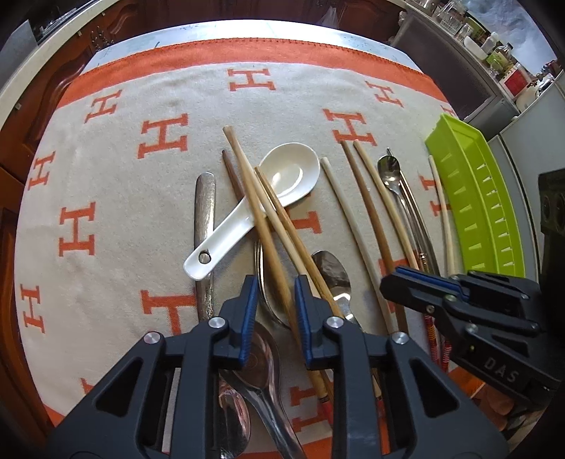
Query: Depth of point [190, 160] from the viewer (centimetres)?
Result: 15.5 centimetres.
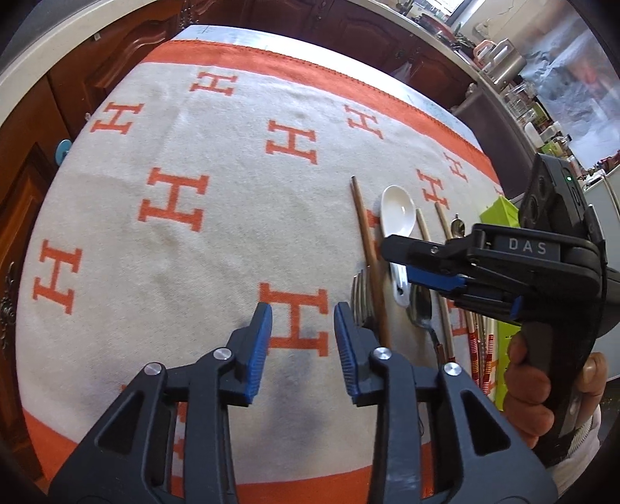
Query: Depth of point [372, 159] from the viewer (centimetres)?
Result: 22.6 centimetres.
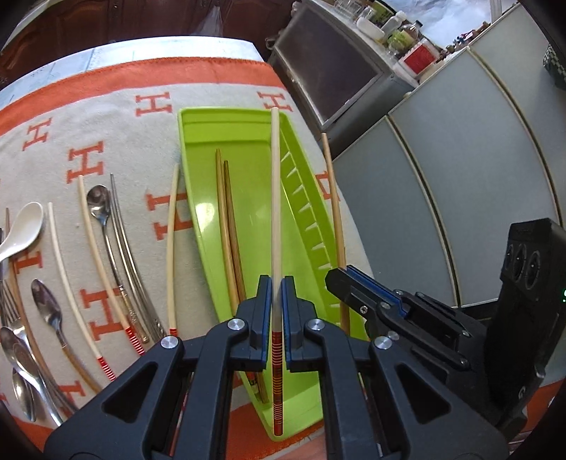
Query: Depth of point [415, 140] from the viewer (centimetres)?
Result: 44.3 centimetres.
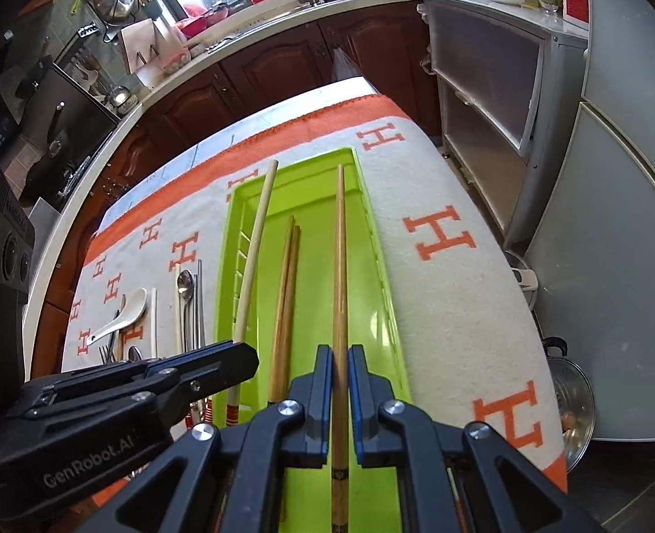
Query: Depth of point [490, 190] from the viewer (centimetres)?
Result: 76.4 centimetres.
